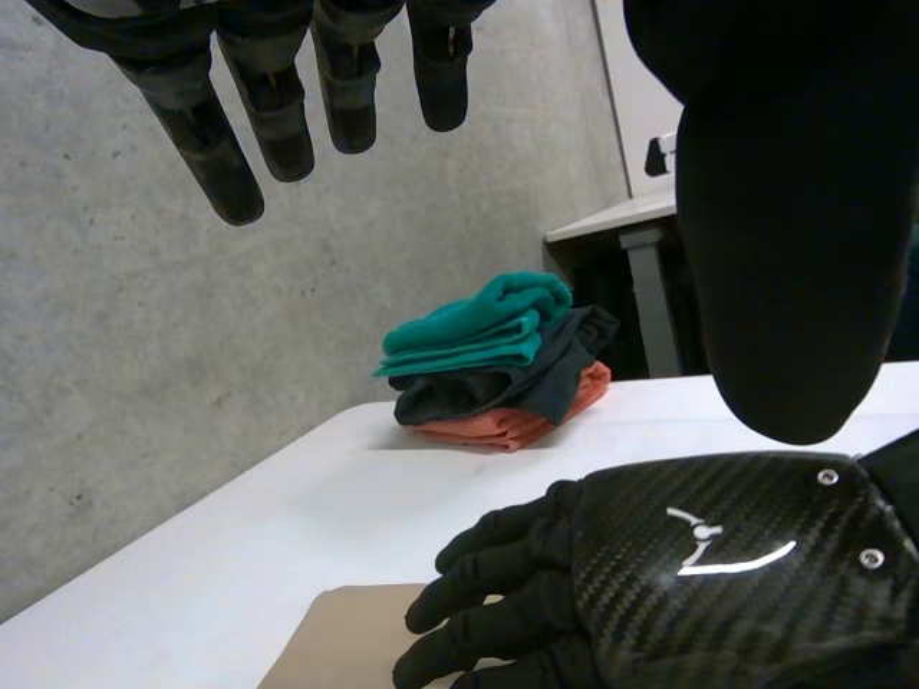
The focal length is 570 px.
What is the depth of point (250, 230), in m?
0.85
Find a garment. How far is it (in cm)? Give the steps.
Location: (503, 316)
Endpoints: (394, 329), (563, 314)
Size in pixels = √((563 − 394)² + (329 − 314)²) = 170 px
True size ≈ 19.1 cm
Depth = focal length × true size / size in pixels = 570 × 19.1 / 170 = 64.0 cm
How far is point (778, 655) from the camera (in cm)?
14.8
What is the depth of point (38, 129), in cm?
62.1
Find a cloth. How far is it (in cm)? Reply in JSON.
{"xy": [540, 388], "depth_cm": 58.0}
